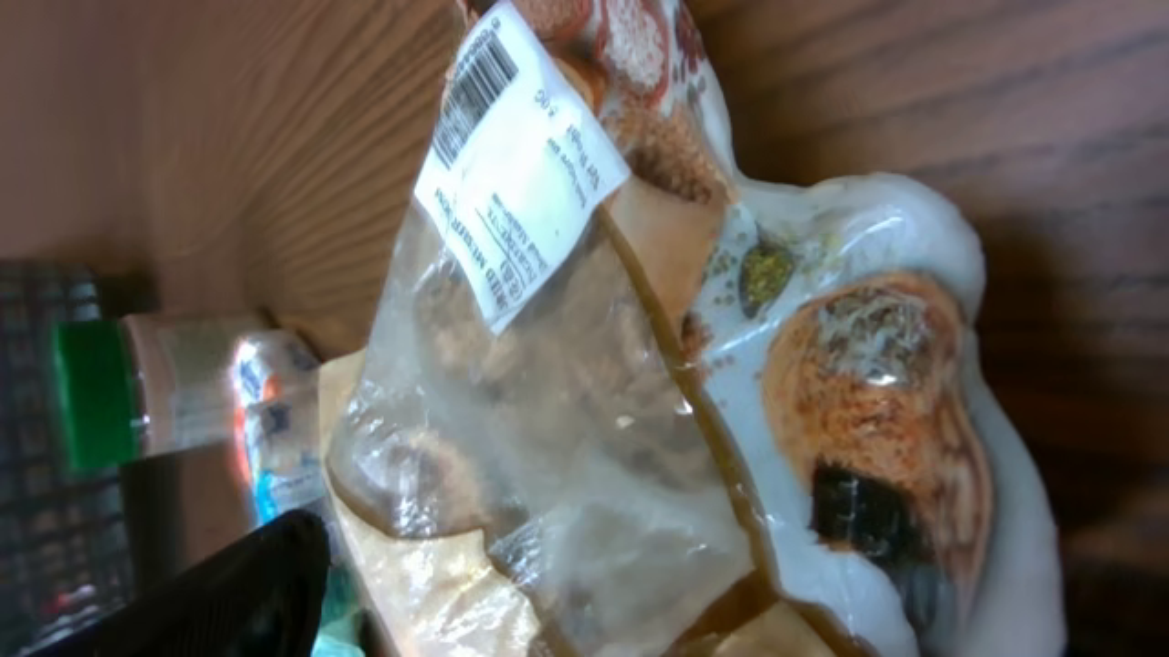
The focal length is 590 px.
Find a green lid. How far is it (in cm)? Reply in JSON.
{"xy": [92, 358], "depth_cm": 26.2}
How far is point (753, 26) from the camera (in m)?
0.10
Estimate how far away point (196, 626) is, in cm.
6.3
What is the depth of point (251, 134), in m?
0.29
